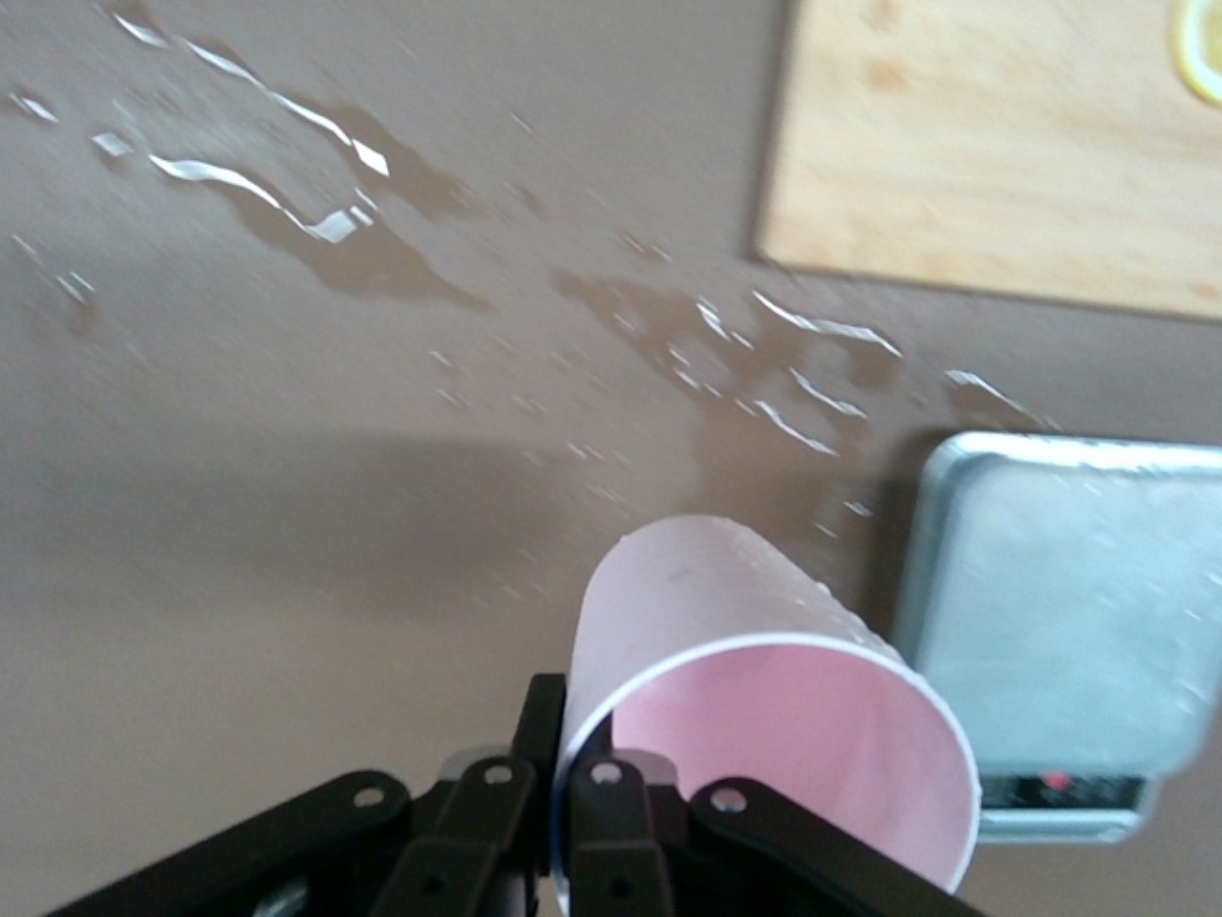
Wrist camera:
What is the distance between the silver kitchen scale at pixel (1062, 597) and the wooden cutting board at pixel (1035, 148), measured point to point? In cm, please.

17.9 centimetres

